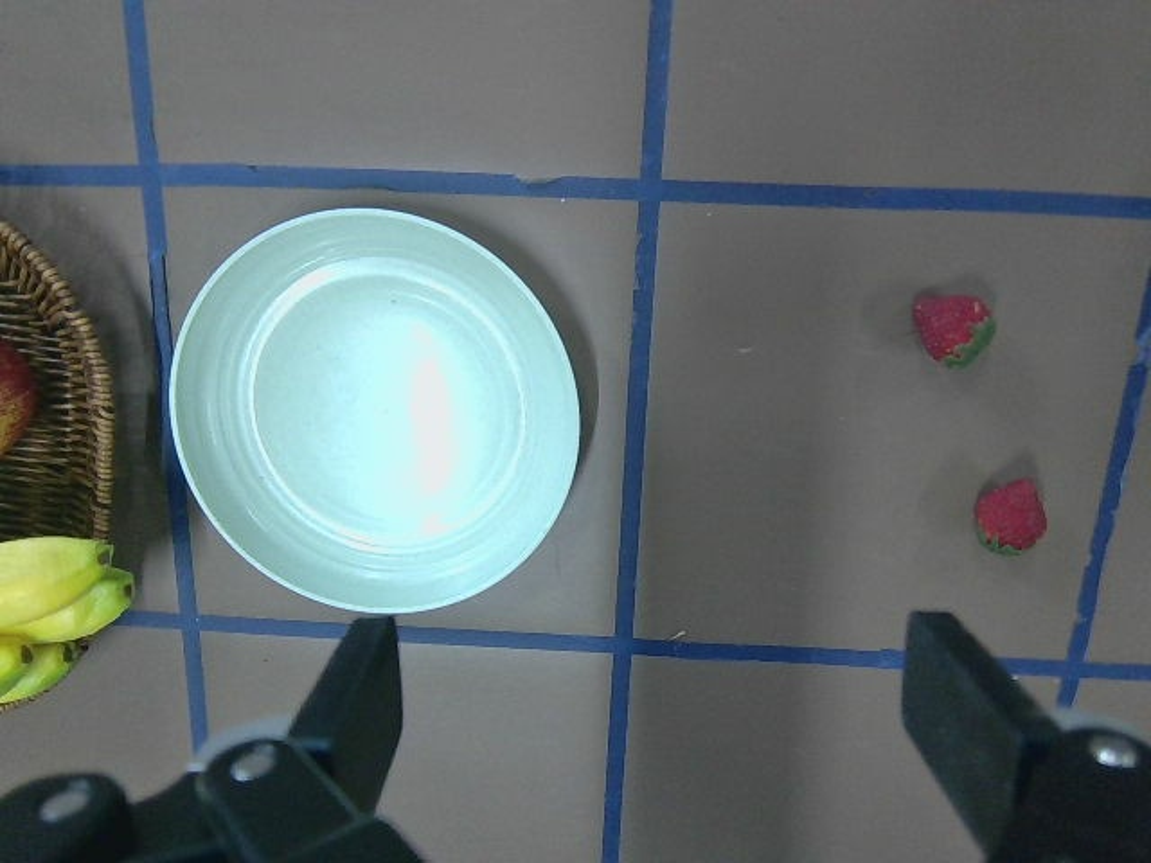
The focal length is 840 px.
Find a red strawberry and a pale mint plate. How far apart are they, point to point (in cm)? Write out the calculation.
Red strawberry: at (957, 324), depth ≈ 37.1 cm
Pale mint plate: at (373, 403), depth ≈ 41.5 cm
Difference across the image ≈ 27.1 cm
Depth difference = 41.5 - 37.1 = 4.4 cm
Total distance = √(difference across the image² + depth difference²) = √(27.1² + 4.4²) = 27.5 cm
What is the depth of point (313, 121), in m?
0.389
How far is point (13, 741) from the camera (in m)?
0.485
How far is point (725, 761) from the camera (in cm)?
46.7
